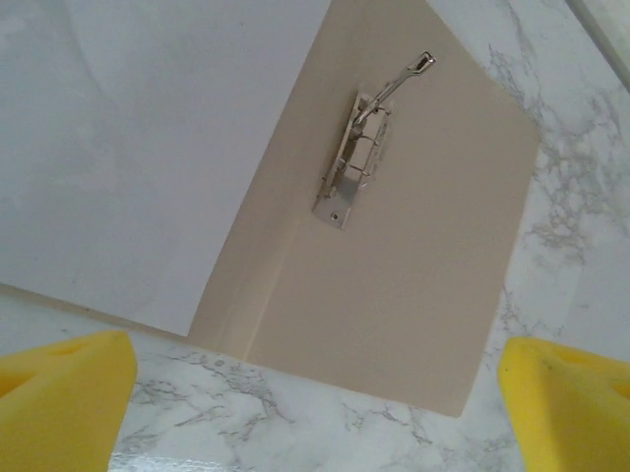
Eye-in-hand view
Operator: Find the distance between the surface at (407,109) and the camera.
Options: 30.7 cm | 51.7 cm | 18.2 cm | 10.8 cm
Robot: 30.7 cm
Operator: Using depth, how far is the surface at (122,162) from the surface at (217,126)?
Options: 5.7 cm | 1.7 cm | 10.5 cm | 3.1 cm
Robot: 5.7 cm
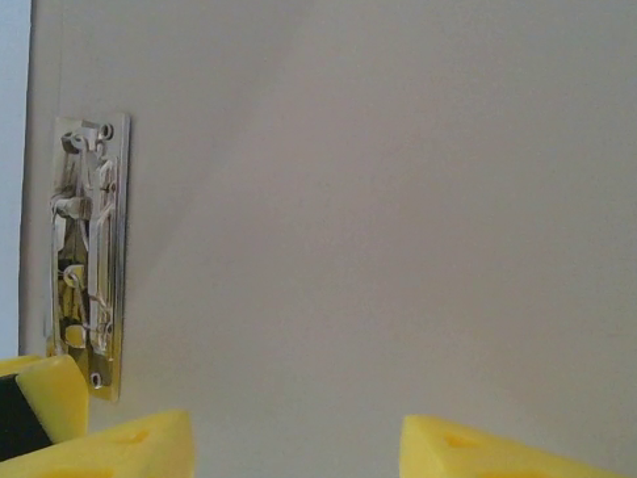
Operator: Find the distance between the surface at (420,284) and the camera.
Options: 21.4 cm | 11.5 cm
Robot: 11.5 cm
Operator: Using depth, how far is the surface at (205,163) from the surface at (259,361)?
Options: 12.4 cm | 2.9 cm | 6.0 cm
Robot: 6.0 cm
